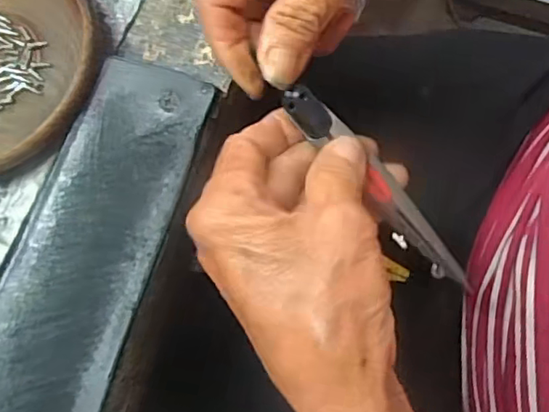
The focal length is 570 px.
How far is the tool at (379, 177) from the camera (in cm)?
23.7
